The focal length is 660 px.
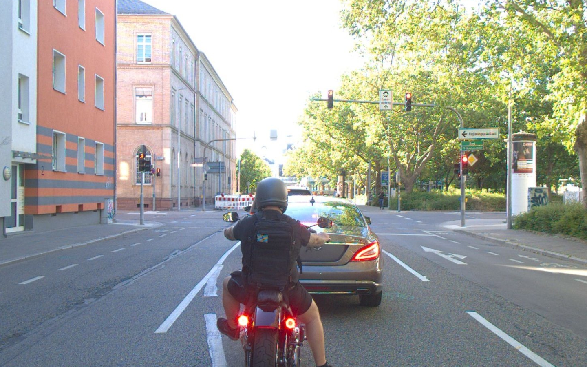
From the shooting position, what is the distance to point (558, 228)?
72.2 feet

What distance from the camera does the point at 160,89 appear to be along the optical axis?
159ft

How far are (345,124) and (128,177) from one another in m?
28.2

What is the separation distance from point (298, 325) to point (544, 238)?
61.1ft

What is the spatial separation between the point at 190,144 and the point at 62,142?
33.4m

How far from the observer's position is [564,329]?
754cm

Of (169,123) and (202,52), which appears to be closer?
(169,123)

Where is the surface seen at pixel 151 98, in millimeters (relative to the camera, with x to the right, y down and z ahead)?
(-10511, -5986, 48939)

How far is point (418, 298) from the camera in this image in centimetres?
947

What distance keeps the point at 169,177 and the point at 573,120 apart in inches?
1278

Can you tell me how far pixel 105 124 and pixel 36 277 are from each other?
18.4m

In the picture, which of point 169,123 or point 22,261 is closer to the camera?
point 22,261

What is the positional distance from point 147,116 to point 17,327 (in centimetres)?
4800

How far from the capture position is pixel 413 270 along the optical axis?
12859 millimetres

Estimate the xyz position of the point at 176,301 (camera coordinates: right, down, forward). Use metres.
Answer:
(-1.66, 1.60, 9.37)

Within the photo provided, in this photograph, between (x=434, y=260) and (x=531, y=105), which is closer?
(x=434, y=260)

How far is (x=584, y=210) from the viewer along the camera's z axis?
2086 centimetres

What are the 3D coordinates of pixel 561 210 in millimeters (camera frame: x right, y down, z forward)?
(9480, 902, 23068)

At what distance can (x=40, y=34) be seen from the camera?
22.1 meters

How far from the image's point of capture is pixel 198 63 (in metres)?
60.8

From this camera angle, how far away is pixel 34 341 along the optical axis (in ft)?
22.8

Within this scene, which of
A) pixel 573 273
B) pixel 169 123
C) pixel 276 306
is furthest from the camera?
pixel 169 123

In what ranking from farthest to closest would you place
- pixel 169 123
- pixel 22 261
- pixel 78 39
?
pixel 169 123 → pixel 78 39 → pixel 22 261
